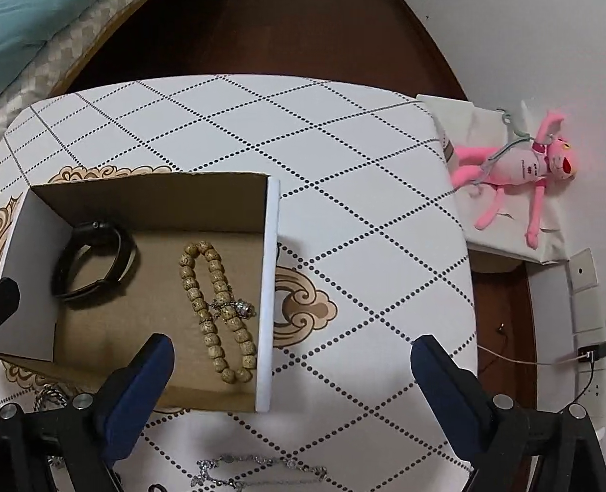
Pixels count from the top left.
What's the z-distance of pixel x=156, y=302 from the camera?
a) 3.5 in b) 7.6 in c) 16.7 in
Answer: b
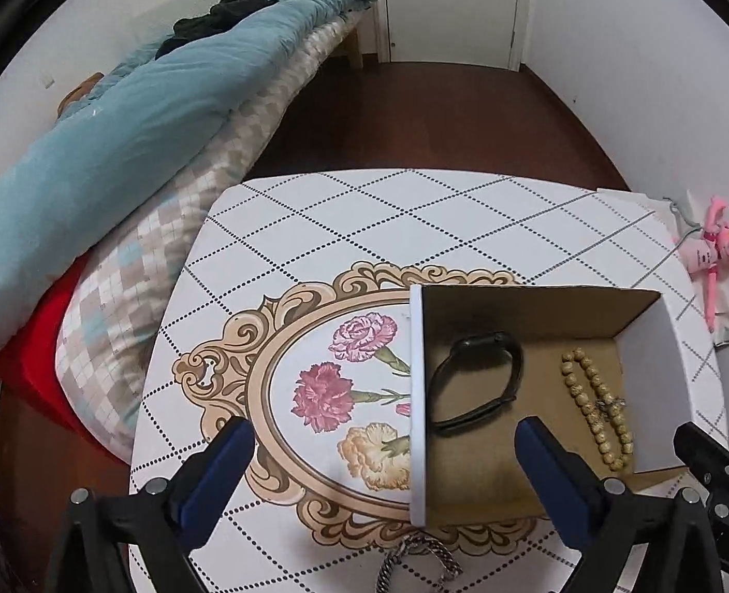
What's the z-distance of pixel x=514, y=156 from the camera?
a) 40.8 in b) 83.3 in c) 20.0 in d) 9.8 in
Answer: a
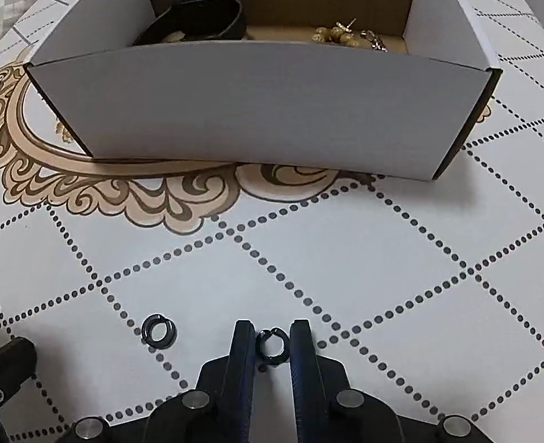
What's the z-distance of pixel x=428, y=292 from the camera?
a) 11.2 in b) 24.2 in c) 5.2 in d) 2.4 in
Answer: c
